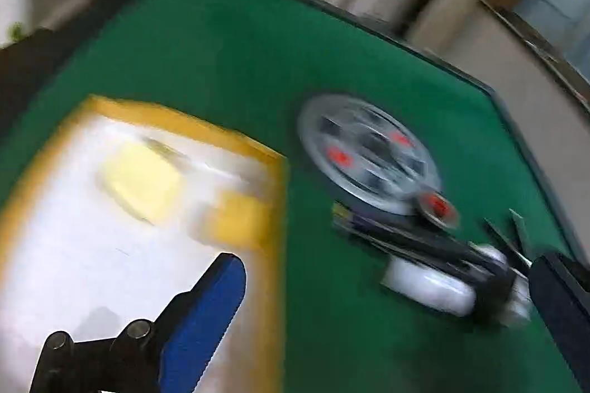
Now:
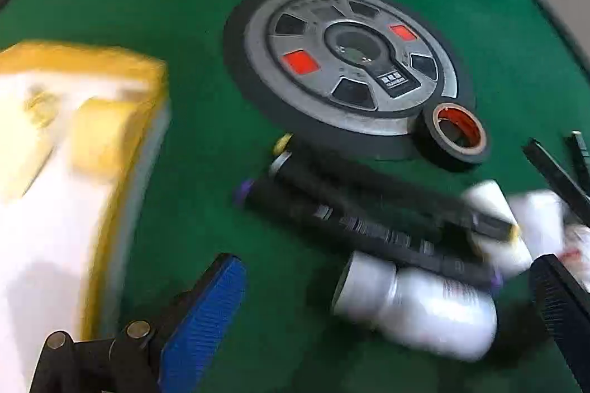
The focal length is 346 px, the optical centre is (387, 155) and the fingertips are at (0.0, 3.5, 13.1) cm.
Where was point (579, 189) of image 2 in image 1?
[516, 250]
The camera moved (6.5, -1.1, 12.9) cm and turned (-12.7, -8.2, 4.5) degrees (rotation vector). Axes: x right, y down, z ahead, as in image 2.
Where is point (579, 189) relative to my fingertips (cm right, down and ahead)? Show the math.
Match in image 1: (516, 250)
Lens distortion: too large to triangulate
Estimated depth ≈ 22.5 cm
Right of the camera ≈ 14.1 cm
Down from the camera ≈ 2.5 cm
Offset = (right, down, depth) - fingertips = (14.1, 2.5, 22.5) - (0.0, 3.5, 13.1) = (14.1, -1.0, 9.4) cm
If I closed now, would that point be between the fingertips? no
